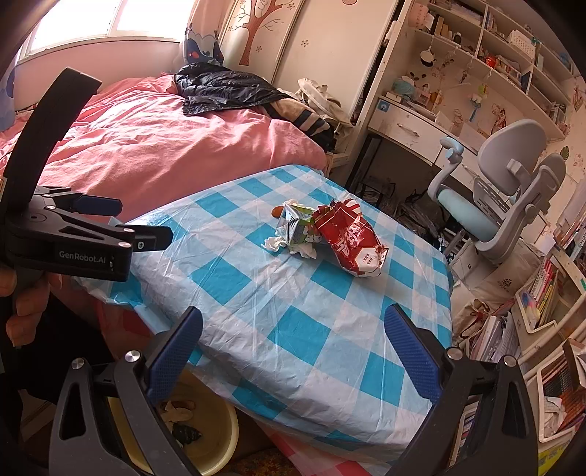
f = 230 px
depth of the red snack bag @ <351, 240> = 31.9 centimeters
the crushed silver-green carton @ <296, 223> compared to pixel <312, 439>, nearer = Pixel <312, 439>
nearer of pixel <334, 375> and pixel <431, 197> = Pixel <334, 375>
depth of pixel <357, 194> = 142.3 centimeters
the red snack bag @ <351, 240> distance from the crushed silver-green carton @ <296, 223> = 8.5 centimeters
pixel <375, 318> camera distance = 27.5 centimeters
real distance pixel <312, 439> to pixel <146, 217> = 36.0 centimeters
